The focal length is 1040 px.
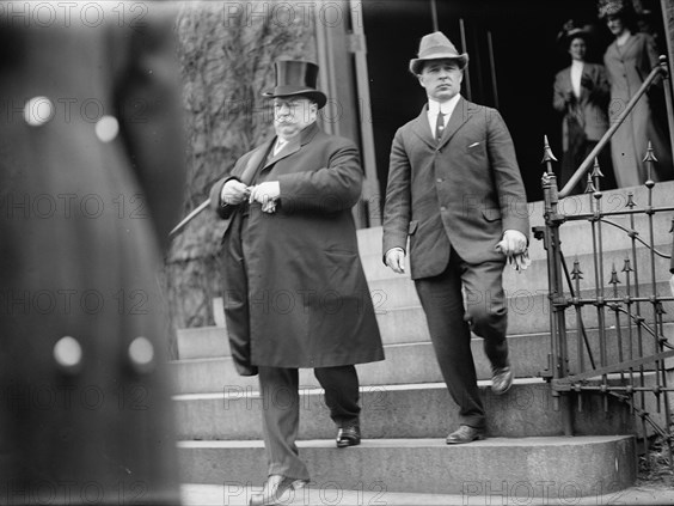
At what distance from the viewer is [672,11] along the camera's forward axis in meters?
7.67

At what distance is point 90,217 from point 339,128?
7576mm

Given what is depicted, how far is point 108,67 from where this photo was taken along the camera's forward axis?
2.30 meters

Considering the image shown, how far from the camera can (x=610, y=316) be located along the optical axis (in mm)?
5612

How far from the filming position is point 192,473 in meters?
6.03

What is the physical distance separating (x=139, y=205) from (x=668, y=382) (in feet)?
12.0

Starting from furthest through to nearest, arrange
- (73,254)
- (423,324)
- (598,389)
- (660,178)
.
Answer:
(660,178), (423,324), (598,389), (73,254)

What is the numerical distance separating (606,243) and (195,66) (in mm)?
5482

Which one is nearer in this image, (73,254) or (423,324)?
(73,254)

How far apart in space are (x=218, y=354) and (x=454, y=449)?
3053 mm

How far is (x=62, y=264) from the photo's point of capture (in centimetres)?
231

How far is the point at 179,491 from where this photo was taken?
2.35 metres

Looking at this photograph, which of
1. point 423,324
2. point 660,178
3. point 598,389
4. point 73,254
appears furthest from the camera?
point 660,178

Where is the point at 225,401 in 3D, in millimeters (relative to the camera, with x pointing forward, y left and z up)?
(6284, 677, -898)

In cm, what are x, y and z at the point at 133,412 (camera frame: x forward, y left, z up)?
(231, 45, -35)

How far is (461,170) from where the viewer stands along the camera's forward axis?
5.12 m

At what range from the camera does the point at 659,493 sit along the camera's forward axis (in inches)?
178

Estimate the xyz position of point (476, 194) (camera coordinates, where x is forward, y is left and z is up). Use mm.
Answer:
(5095, -685, 288)

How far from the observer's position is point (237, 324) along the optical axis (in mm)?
5170

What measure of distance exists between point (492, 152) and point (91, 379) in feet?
10.6

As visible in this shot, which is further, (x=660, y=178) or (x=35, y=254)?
(x=660, y=178)

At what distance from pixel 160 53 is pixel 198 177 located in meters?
8.19

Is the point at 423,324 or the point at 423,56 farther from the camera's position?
the point at 423,324
